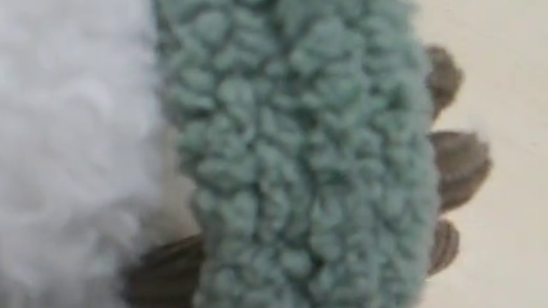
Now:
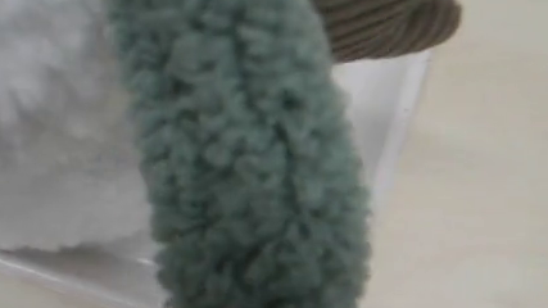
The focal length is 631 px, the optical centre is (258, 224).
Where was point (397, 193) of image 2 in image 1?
out of view
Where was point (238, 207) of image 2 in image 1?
moved
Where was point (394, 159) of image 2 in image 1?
out of view
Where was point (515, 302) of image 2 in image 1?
out of view
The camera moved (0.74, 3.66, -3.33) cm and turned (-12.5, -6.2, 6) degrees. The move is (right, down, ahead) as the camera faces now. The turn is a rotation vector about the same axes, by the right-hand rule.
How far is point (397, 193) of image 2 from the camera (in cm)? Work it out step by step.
Same point in image 1: out of view, so can't triangulate
Estimated depth ≈ 26.6 cm
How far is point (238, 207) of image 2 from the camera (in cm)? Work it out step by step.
Same point in image 1: it moved, so can't triangulate
Estimated depth ≈ 9.4 cm
